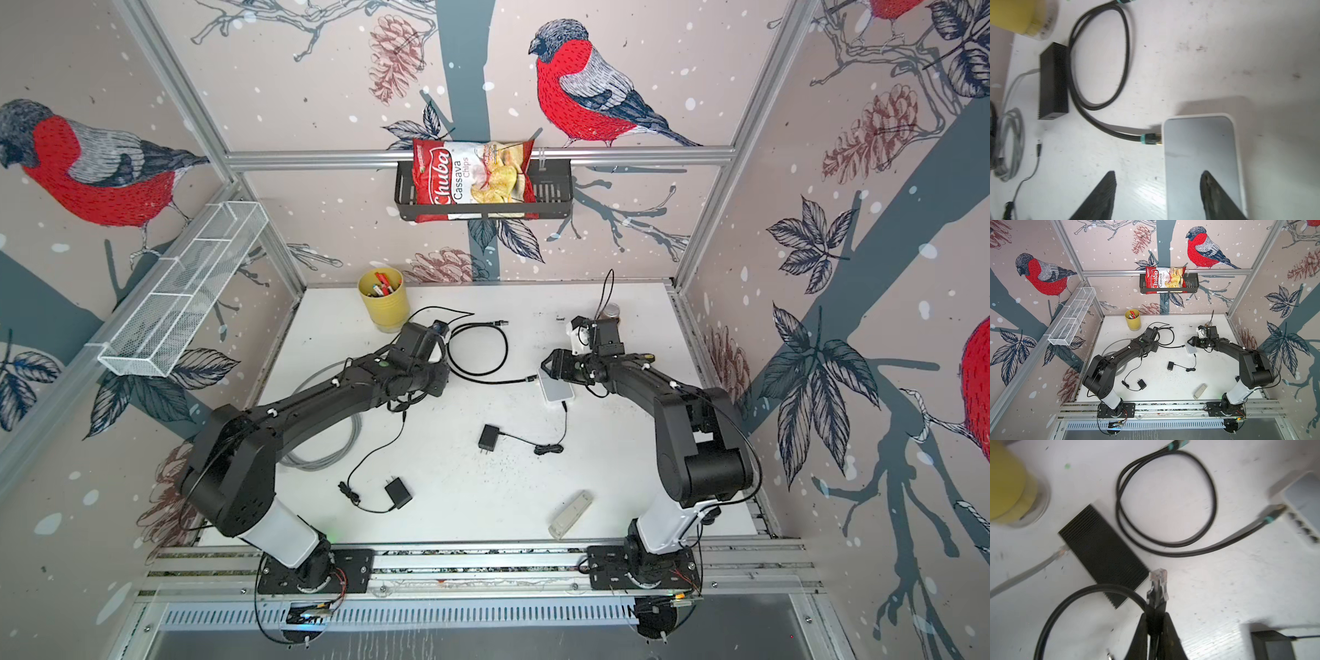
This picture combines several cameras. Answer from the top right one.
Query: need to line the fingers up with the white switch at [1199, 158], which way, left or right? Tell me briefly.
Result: right
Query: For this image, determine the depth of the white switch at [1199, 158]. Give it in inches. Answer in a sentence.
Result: It's about 5.1 inches away.
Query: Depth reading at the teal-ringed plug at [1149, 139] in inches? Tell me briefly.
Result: 6.6 inches.
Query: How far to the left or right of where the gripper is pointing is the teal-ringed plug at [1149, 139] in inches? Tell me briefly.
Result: Probably 0.4 inches left.
